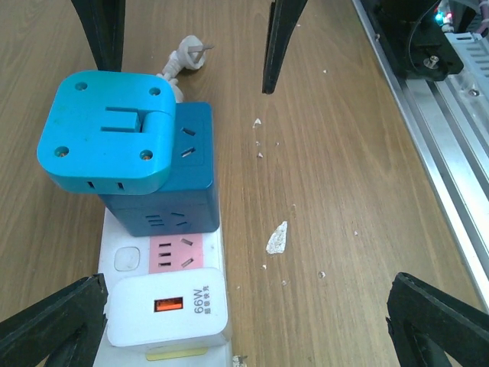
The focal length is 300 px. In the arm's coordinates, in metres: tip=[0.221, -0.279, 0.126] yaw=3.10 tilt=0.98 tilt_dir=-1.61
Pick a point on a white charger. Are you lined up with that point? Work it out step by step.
White charger: pixel (173, 311)
Spot straight below the gripper: (247, 330)
Error right in the image ≈ -0.030 m
Error up in the image ≈ 0.000 m
Image right, in the arm's axes = (cos(yaw), sin(yaw)) = (cos(3.10), sin(3.10)) = (-0.999, 0.042)
Image up, in the arm's axes = (-sin(yaw), cos(yaw)) = (-0.042, -0.999)
Move = error right * image right + error up * image up = -0.030 * (-0.999, 0.042) + 0.000 * (-0.042, -0.999) = (0.030, -0.001) m
Target = tip + move = (0.221, -0.279) + (0.030, -0.001) = (0.251, -0.280) m
Distance to move = sqrt(0.030^2 + (-0.001)^2) = 0.030 m
Lined up (within 0.02 m)? 0.030 >= 0.02, so no
